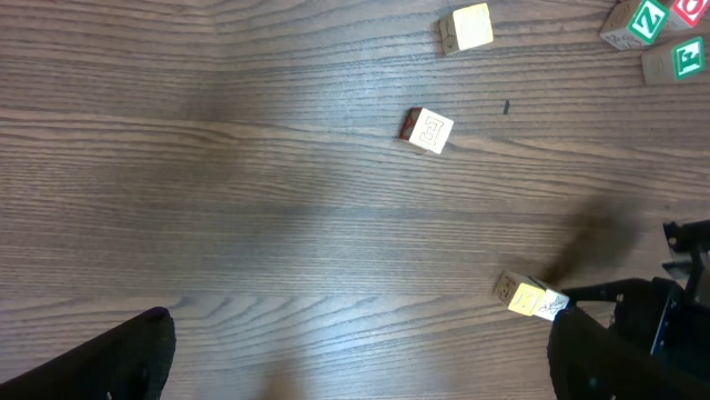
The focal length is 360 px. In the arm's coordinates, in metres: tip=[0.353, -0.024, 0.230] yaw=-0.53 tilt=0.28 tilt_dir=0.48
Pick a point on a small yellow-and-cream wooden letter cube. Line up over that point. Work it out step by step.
Small yellow-and-cream wooden letter cube: at (467, 29)
Where the gripper would land: (316, 180)
Gap right in the image ≈ 0.120 m
Gap up in the image ≈ 0.125 m
Image right, in the arm's axes = (cos(yaw), sin(yaw)) = (cos(-0.53), sin(-0.53)) = (0.863, -0.506)
Image up, in the arm's axes = (-sin(yaw), cos(yaw)) = (0.506, 0.863)
Move = gap right × image right + gap up × image up = 0.120 × (0.863, -0.506) + 0.125 × (0.506, 0.863) = (0.167, 0.047) m
New position = tip + move = (0.353, -0.024) + (0.167, 0.047) = (0.520, 0.023) m
Length of the move = √(0.167² + 0.047²) = 0.173 m
Lined up already (within 0.02 m)? 0.173 ≥ 0.02, so no
